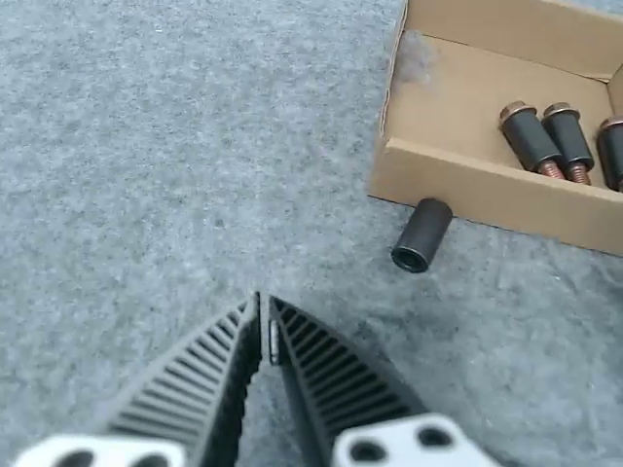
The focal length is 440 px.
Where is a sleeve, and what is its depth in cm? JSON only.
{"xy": [421, 234], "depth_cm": 19.5}
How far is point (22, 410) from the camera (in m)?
0.16
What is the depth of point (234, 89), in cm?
24.4
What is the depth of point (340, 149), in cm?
23.0
